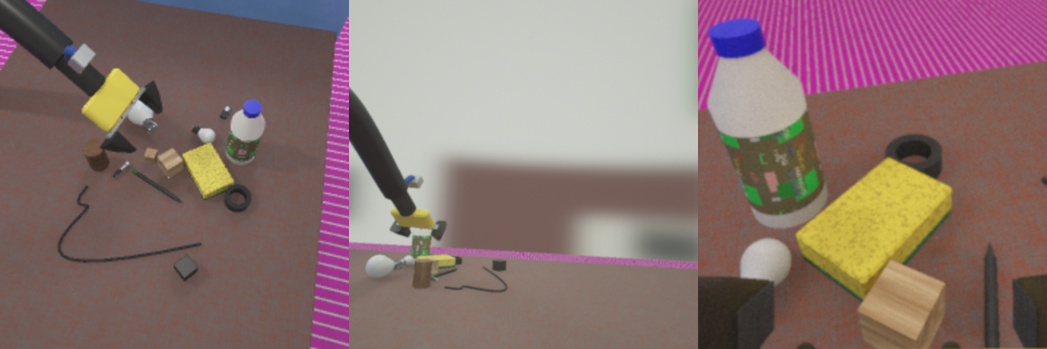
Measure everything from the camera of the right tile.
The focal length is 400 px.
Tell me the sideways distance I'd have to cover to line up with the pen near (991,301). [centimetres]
Around 5.5 cm to the right.
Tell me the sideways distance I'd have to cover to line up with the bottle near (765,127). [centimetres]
Around 8.8 cm to the left.
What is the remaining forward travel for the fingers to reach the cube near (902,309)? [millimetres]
That'd be 70 mm.
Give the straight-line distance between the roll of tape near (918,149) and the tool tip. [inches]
About 9.0 in straight-line.
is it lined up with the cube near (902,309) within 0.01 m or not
no
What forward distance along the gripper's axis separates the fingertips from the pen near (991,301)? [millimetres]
Around 102 mm forward.
